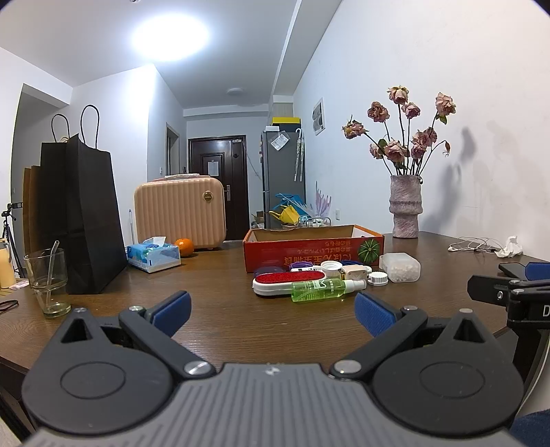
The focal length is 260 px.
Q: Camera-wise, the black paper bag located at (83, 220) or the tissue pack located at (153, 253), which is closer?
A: the black paper bag
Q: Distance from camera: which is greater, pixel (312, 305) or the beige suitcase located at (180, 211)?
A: the beige suitcase located at (180, 211)
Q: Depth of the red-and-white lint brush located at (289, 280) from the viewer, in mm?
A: 413 mm
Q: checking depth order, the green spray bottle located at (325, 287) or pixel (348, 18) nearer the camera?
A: the green spray bottle located at (325, 287)
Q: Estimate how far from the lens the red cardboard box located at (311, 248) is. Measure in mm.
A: 538 mm
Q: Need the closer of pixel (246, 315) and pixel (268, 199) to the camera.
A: pixel (246, 315)
